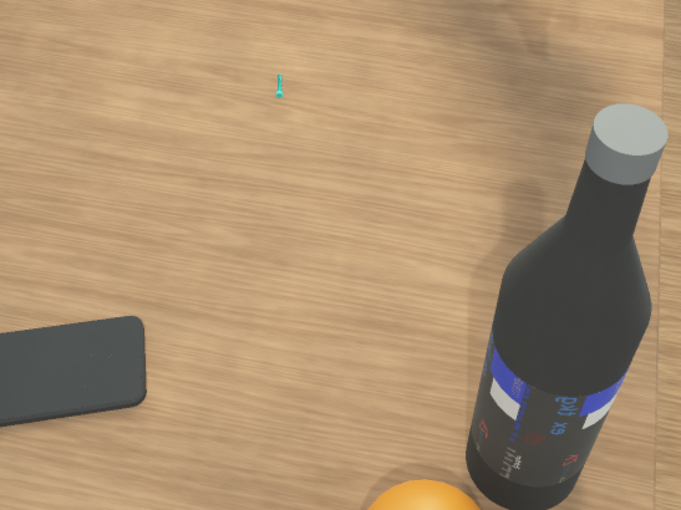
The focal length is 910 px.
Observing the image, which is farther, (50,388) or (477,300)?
(477,300)

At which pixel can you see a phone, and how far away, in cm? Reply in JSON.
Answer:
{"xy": [29, 376], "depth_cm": 63.4}

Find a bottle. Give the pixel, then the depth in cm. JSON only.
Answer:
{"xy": [567, 325], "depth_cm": 42.1}

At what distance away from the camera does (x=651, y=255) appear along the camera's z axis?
2.304ft

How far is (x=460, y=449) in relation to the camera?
602mm

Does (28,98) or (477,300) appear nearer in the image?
(477,300)

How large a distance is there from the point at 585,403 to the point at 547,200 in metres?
0.305

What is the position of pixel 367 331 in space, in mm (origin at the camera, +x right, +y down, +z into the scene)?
(20, 56, 662)

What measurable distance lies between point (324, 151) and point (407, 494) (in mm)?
353

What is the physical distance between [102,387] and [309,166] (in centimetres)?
25.5

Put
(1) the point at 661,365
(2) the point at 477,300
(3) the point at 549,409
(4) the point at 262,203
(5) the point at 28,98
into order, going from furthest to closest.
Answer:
(1) the point at 661,365, (5) the point at 28,98, (4) the point at 262,203, (2) the point at 477,300, (3) the point at 549,409

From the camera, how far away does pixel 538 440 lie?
1.631 feet

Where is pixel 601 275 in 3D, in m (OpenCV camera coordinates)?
(0.119, 0.009, 0.406)

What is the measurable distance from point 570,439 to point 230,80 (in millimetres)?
485

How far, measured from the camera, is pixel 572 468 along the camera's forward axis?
0.532 meters

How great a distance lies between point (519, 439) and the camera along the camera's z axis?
504mm

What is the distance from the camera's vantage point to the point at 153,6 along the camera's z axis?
90.2 centimetres

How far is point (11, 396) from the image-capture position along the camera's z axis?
62.4 centimetres

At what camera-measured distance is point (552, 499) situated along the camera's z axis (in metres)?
0.562
